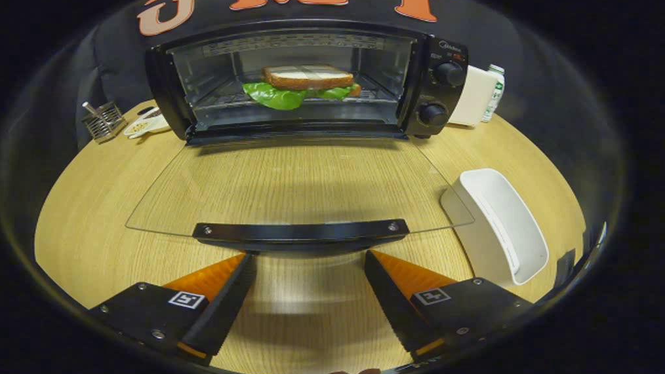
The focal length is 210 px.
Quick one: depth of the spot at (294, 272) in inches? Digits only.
6.4
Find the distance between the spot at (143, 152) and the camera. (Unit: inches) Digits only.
10.6
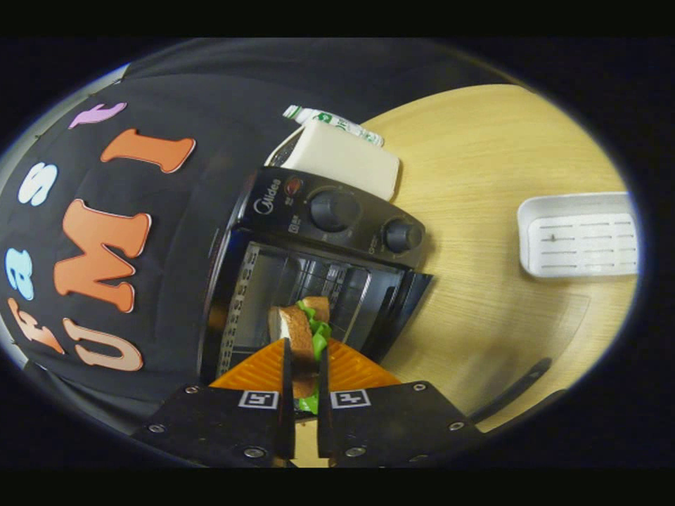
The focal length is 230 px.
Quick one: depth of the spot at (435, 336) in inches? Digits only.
7.9
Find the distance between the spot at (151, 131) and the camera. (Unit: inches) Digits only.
15.3
